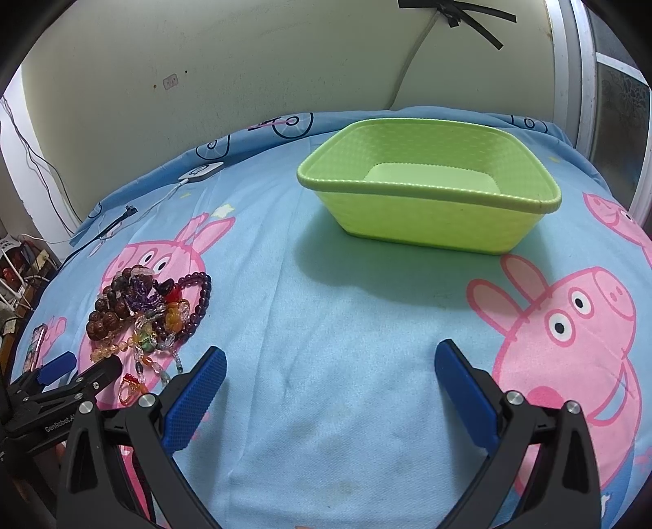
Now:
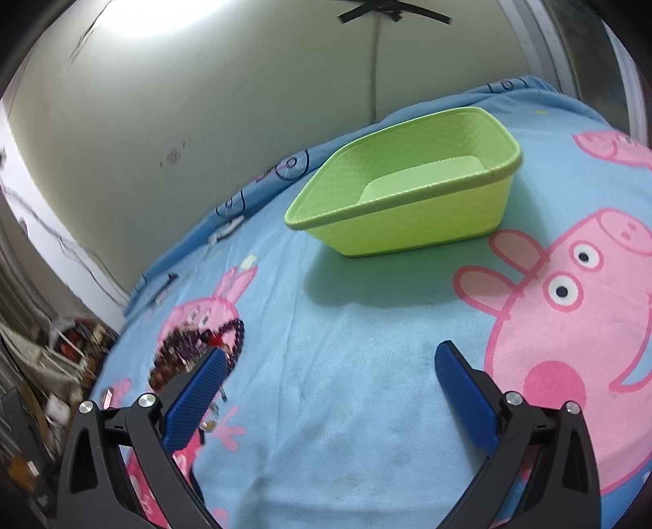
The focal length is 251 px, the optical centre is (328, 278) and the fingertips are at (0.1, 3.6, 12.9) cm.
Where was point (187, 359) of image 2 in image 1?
[136, 310]
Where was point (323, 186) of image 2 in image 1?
[336, 153]
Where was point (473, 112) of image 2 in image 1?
[504, 136]
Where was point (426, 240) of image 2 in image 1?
[446, 242]
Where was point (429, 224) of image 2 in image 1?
[459, 226]
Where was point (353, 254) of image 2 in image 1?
[361, 233]
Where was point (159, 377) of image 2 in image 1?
[99, 326]
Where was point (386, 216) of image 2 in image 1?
[421, 206]
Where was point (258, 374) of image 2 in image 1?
[229, 348]
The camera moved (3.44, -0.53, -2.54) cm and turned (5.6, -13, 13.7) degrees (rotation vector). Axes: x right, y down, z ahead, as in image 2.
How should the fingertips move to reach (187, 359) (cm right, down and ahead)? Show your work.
In image 1: (136, 310)
Lens distortion: too large to triangulate
Depth by eye ≈ 20.5 cm
Right of the camera ≈ -13.5 cm
Down from the camera ≈ 7.8 cm
From the fingertips = (right, down, depth) - fingertips = (-13.5, 7.8, 20.5) - (0.1, 3.6, 12.9) = (-13.6, 4.2, 7.6) cm
Would the fingertips close on that exact spot? no
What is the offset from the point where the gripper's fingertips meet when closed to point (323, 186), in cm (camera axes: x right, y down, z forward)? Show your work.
In image 1: (336, 153)
Lens distortion: small
Corrected for the turn = (336, 153) rotated by (-5.6, 13, -13.7) degrees = (365, 175)
Shift in x = 365 - 323 = 42 px
Pixels from centre = 365 - 328 = 37 px
Depth = (focal length × move right - pixels from centre × move ahead) / shift = (251 × 3.44 - 37 × (-2.54)) / 42 = (863.44 - (-93.98)) / 42 = 957.42 / 42 = 22.8 cm
Right of the camera ≈ -0.4 cm
Down from the camera ≈ -8.7 cm
From the fingertips = (right, down, depth) - fingertips = (-0.4, -8.7, 22.8) - (0.1, 3.6, 12.9) = (-0.5, -12.3, 9.9) cm
Would the fingertips close on that exact spot? no
